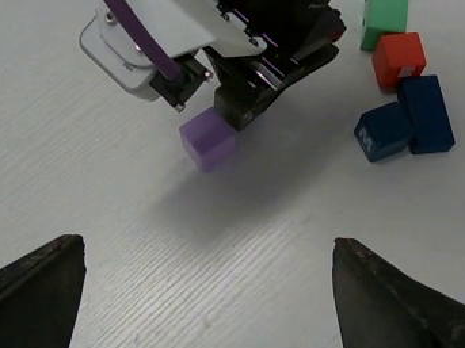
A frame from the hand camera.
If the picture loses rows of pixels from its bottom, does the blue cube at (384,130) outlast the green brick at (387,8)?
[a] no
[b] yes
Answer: a
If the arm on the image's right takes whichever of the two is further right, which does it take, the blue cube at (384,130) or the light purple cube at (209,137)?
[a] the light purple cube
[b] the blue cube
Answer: b
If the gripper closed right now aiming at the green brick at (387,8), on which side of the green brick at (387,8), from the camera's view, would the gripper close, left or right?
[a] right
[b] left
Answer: b
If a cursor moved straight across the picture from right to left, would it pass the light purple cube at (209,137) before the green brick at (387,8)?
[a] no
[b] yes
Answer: a
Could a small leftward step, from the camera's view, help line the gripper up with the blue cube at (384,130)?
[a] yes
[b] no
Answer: b
